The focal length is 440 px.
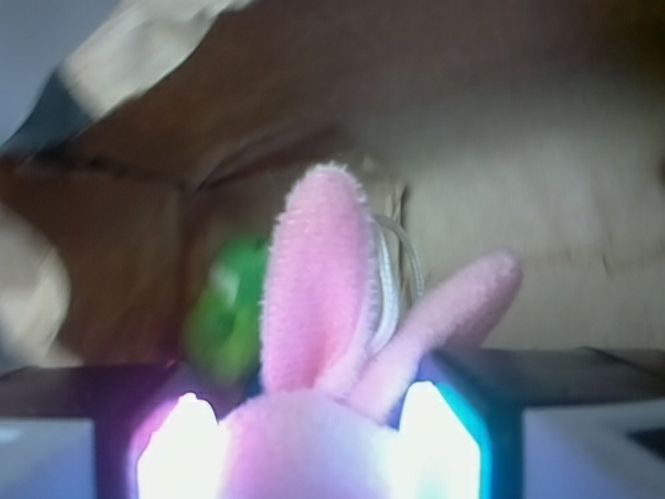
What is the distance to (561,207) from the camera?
0.616 feet

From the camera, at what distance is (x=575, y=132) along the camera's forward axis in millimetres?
186

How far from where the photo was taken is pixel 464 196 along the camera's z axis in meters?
0.197

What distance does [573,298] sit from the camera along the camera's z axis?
7.37 inches

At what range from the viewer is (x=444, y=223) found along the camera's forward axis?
19.9cm

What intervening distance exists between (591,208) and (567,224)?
0.011 metres

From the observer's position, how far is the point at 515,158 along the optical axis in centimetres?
19.2

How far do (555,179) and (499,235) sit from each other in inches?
1.27

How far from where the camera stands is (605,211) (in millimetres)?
184

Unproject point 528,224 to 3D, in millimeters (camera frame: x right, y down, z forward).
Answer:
(82, -10, 191)

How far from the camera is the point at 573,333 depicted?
0.187 m

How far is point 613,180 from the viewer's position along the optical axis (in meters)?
0.183

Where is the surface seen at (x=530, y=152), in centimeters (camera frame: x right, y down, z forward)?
(8.3, -4.1, 19.0)

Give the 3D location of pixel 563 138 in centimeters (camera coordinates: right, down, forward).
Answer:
(9.6, -4.6, 18.7)
